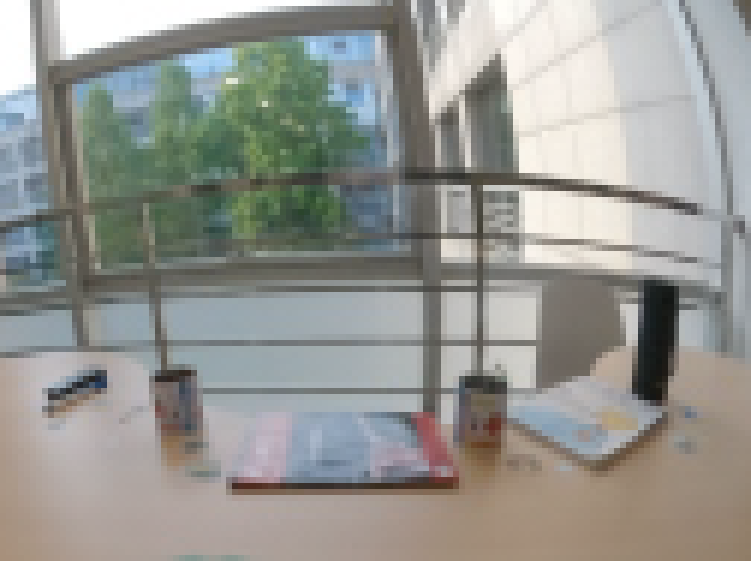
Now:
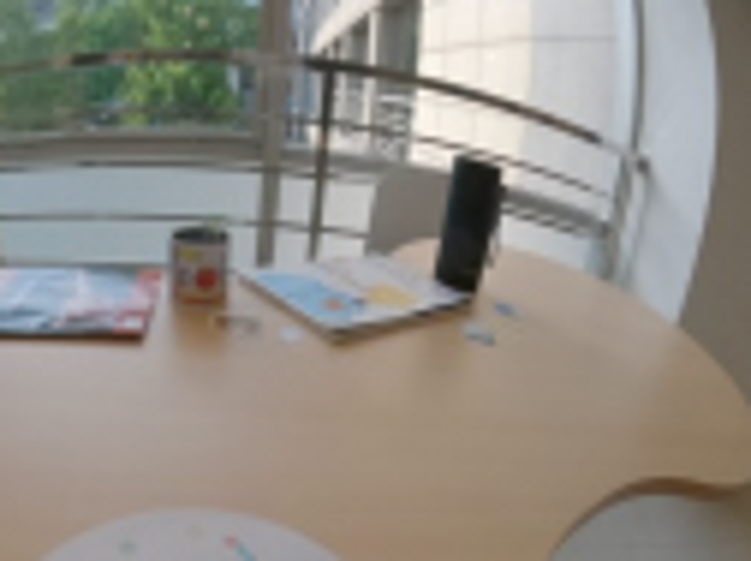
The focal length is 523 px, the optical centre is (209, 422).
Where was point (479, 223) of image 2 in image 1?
[664, 340]
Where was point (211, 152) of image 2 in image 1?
[373, 273]
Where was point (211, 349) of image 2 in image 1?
[513, 488]
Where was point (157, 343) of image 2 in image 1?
[469, 486]
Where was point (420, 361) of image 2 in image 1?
[656, 477]
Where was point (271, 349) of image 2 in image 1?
[557, 483]
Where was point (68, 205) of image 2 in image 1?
[239, 333]
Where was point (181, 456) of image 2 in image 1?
out of view
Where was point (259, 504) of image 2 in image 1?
out of view
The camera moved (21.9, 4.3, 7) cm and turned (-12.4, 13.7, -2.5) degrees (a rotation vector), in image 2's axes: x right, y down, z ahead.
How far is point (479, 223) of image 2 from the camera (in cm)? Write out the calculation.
In image 1: (664, 340)
Lens distortion: too large to triangulate
Depth by eye: about 67.2 cm
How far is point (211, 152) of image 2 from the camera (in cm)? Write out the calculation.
In image 1: (373, 273)
Lens distortion: too large to triangulate
Depth by eye: about 182.8 cm
